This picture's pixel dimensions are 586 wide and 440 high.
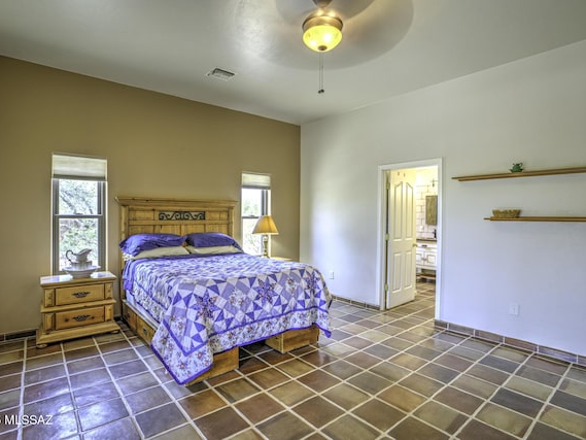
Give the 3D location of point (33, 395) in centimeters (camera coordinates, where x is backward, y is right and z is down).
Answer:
(-246, -192, 130)

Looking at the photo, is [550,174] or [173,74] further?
[173,74]

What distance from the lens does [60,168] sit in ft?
12.6

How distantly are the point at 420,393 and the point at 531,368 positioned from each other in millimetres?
1271

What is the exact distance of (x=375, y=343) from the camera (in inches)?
140

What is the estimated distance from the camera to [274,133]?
5.75 m

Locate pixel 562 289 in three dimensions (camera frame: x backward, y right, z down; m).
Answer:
(-3.19, 2.59, 0.66)

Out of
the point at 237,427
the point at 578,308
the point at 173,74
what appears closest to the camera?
the point at 237,427

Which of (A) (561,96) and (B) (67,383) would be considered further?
(A) (561,96)

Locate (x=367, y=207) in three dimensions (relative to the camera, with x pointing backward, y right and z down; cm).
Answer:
(-499, 111, -18)

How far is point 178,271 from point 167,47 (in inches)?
86.1

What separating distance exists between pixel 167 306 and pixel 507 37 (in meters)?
3.81

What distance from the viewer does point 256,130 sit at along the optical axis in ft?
18.1

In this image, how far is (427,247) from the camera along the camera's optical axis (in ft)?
22.0

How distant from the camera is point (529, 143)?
338 cm

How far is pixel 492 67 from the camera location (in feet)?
11.8

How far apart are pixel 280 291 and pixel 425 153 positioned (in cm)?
261

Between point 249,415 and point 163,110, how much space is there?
3879mm

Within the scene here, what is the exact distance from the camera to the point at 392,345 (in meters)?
3.50

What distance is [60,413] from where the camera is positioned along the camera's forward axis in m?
2.24

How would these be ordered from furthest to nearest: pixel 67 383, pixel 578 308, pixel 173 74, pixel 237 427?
pixel 173 74, pixel 578 308, pixel 67 383, pixel 237 427

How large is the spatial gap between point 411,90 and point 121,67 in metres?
3.49

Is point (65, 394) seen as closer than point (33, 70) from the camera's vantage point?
Yes
